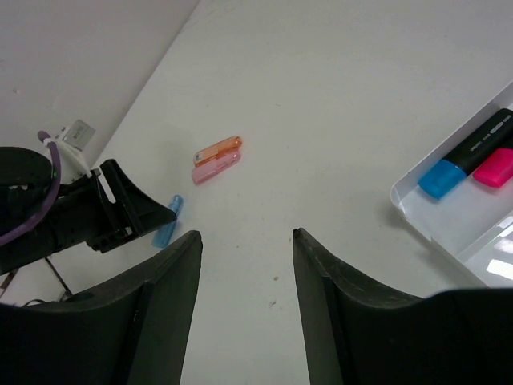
- closer object to fingertips the pink highlighter @ (205,172) vs the fluorescent pink cap @ (494,172): fluorescent pink cap
- the blue highlighter @ (157,242) approach depth from the jaw tips (cm): 16
- the blue highlighter @ (157,242) side relative to gripper (left/right): left
